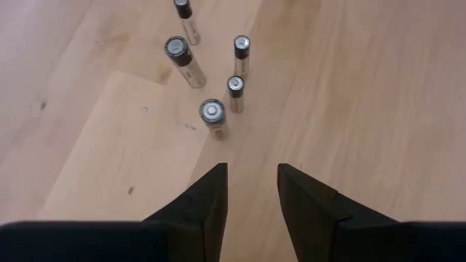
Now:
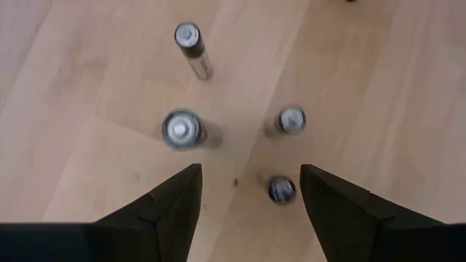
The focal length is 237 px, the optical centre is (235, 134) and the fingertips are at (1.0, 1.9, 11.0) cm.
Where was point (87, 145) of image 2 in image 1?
[111, 90]
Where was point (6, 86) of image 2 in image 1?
[58, 54]
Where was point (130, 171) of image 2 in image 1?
[140, 105]
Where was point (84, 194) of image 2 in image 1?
[106, 124]
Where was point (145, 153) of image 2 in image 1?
[151, 93]
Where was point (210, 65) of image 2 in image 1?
[198, 32]
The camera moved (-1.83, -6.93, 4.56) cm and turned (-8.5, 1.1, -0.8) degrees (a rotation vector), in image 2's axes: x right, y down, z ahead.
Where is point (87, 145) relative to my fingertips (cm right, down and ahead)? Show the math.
In image 1: (111, 90)
Lens distortion: small
Without the rotation = (111, 90) rotated by (8.5, -1.1, 0.8) degrees = (101, 50)
Shift in y = 50 − 145 = -95 px
Pixels from centre = 50 − 134 = -84 px
Depth = (focal length × move down − pixels from centre × move ahead) ÷ shift = (237 × (-6.93) − (-84) × 4.56) ÷ (-95) = (-1642.41 − (-383.04)) ÷ (-95) = -1259.37 ÷ (-95) = 13.3 cm
Right of the camera = (x − centre x) × depth ÷ focal length = (87 − 235) × 13.3 ÷ 237 = -8.3 cm
Down from the camera = (y − centre y) × depth ÷ focal length = (145 − 134) × 13.3 ÷ 237 = 0.6 cm
From the fingertips = (right, down, depth) − fingertips = (-8.3, 0.6, 13.3) − (1.0, 1.9, 11.0) = (-9.3, -1.3, 2.3) cm
Between the fingers? no
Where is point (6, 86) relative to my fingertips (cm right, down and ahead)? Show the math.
In image 1: (58, 54)
Lens distortion: small
Without the rotation = (58, 54) rotated by (8.5, -1.1, 0.8) degrees = (40, 8)
Shift in y = 8 − 86 = -78 px
Pixels from centre = 8 − 134 = -126 px
Depth = (focal length × move down − pixels from centre × move ahead) ÷ shift = (237 × (-6.93) − (-126) × 4.56) ÷ (-78) = (-1642.41 − (-574.56)) ÷ (-78) = -1067.85 ÷ (-78) = 13.7 cm
Right of the camera ≈ -13.4 cm
Down from the camera ≈ -2.8 cm
From the fingertips = (right, down, depth) − fingertips = (-13.4, -2.8, 13.7) − (1.0, 1.9, 11.0) = (-14.4, -4.7, 2.7) cm
Between the fingers? no
